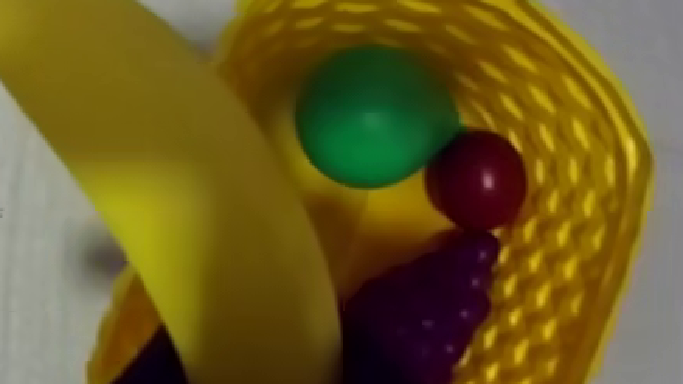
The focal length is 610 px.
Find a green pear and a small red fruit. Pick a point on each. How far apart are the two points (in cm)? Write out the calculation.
Green pear: pixel (374, 115), depth ≈ 23.9 cm
Small red fruit: pixel (477, 178), depth ≈ 26.0 cm
Gap in the image plane ≈ 5.5 cm
Depth gap = 26.0 - 23.9 = 2.1 cm
Distance = √(gap in the image plane² + depth gap²) = √(5.5² + 2.1²) = 5.9 cm
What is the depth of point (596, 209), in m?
0.238
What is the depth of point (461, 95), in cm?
28.4
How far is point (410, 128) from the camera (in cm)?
24.1
